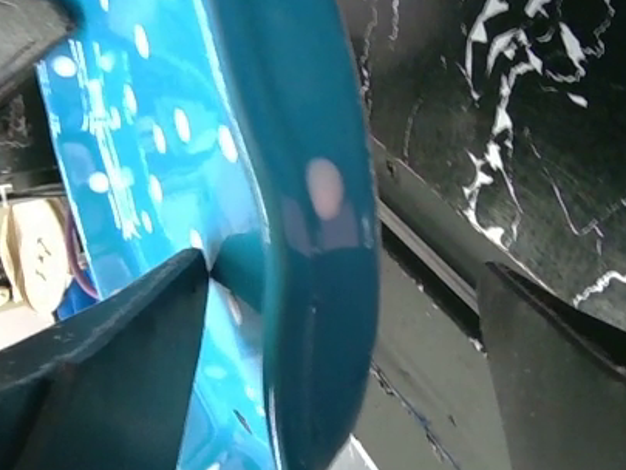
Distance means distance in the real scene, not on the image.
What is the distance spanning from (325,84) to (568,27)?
121 millimetres

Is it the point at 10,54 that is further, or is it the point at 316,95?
the point at 10,54

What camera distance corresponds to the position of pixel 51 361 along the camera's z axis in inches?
3.41

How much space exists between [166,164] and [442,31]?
4.49 inches

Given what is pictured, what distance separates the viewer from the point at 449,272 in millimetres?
251

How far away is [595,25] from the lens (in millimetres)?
167

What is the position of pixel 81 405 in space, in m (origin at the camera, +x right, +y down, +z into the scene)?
(-0.032, 0.023, 0.086)

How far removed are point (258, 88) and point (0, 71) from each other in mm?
171

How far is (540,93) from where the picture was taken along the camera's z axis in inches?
7.46

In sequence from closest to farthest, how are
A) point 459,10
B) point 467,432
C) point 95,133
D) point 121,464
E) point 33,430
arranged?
point 33,430 < point 121,464 < point 459,10 < point 95,133 < point 467,432

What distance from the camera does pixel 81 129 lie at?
231mm

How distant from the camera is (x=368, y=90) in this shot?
266mm

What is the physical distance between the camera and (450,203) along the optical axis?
0.237 metres

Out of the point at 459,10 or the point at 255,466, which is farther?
the point at 459,10

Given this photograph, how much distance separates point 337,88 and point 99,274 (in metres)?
0.172

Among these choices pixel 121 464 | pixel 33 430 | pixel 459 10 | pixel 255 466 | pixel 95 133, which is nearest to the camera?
pixel 33 430

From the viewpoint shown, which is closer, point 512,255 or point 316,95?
point 316,95

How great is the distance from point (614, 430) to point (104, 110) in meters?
0.192

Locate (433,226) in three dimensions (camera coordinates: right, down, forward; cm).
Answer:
(5.1, -0.4, 25.2)

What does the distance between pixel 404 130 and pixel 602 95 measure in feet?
0.305

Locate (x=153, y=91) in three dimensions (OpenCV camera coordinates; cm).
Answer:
(-4.5, -4.1, 17.2)

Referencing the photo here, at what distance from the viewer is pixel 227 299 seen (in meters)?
0.152

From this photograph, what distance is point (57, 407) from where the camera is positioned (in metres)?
0.079
